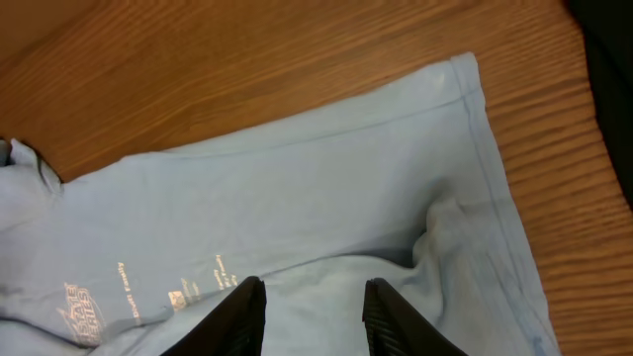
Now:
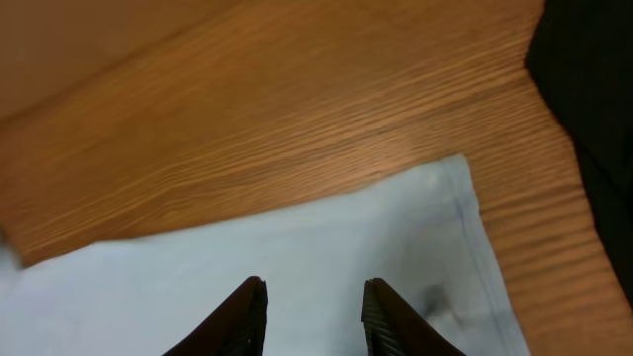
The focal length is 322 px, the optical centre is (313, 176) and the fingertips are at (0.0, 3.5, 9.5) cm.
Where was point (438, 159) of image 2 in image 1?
[448, 58]
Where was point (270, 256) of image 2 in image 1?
[292, 161]
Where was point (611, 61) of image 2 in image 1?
out of view
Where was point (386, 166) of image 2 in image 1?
[398, 69]
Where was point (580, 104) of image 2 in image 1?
out of view
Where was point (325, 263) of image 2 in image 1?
[342, 164]
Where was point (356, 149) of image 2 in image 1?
[370, 55]
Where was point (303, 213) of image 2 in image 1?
[320, 118]
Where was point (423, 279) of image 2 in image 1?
[430, 173]
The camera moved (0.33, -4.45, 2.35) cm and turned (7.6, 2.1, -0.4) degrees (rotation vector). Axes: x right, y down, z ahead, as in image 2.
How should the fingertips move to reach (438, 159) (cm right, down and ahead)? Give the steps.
Same point in image 1: (448, 58)
Lens distortion: small
With the camera's turn undone = (448, 58) rotated by (-7.6, -2.1, 0.4) degrees = (430, 107)
Disparity in y = 107 - 159 = -52 px
Pixels from centre = 107 - 176 = -69 px
Depth = (focal length * move down - pixels from centre * move ahead) / disparity = (322 * (-4.45) - (-69) * 2.35) / (-52) = (-1432.9 - (-162.15)) / (-52) = -1270.75 / (-52) = 24.4 cm
Right of the camera = (x - centre x) * depth / focal length = (438 - 313) * 24.4 / 322 = 9.5 cm
Down from the camera = (y - centre y) * depth / focal length = (159 - 176) * 24.4 / 322 = -1.3 cm
Offset = (right, down, depth) - fingertips = (9.5, -1.3, 24.4) - (0.0, 3.5, 9.5) = (9.5, -4.8, 14.9) cm
If I closed now, would that point be between the fingertips? no
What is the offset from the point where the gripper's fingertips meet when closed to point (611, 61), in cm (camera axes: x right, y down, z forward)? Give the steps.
Same point in image 1: out of view, so can't triangulate
Depth ~ 22.0 cm
Right of the camera ~ 20.6 cm
Down from the camera ~ -7.9 cm
Offset = (right, down, depth) - fingertips = (20.6, -7.9, 22.0) - (0.0, 3.5, 9.5) = (20.6, -11.4, 12.5) cm
If I closed now, would that point be between the fingertips? no
